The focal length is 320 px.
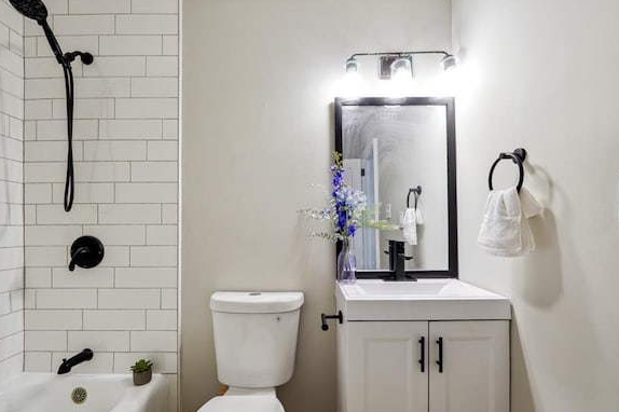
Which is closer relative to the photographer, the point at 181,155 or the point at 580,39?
the point at 580,39

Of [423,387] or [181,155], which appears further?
[181,155]

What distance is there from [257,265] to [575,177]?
4.36 ft

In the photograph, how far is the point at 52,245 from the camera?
1566 mm

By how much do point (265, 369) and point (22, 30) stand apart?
6.63 ft

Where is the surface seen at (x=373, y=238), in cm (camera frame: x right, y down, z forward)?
(33, 17, 167)

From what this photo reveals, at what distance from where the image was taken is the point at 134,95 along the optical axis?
161 centimetres

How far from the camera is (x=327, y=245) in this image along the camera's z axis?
1.69 m

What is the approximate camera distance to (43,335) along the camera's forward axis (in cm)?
155

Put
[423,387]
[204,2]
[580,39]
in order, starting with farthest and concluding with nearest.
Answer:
[204,2]
[423,387]
[580,39]

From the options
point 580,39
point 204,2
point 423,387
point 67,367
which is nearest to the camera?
point 580,39

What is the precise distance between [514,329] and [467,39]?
1.32 m

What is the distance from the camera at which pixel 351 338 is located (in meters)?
1.20

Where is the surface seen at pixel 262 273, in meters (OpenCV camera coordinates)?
(-0.25, 0.35, 1.67)

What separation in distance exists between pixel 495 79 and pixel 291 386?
1.72m

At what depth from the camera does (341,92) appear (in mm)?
1723

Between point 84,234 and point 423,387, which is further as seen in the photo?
point 84,234

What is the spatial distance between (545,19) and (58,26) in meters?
2.10

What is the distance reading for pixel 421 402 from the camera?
1.18m

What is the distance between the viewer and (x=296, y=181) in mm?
1705

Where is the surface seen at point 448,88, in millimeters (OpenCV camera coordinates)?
(722, -609, 1711)

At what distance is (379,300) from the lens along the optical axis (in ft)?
3.97

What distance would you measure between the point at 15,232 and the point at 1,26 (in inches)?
37.2
